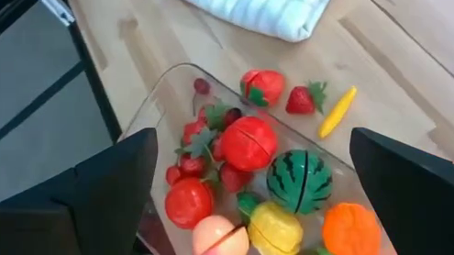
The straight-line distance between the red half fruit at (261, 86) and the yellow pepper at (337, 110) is 8.6 cm.
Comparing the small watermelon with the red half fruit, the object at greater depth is the red half fruit.
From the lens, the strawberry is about 32.2 cm away.
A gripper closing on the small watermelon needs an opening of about 5.7 cm.
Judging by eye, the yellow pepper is 32.3 cm from the camera.
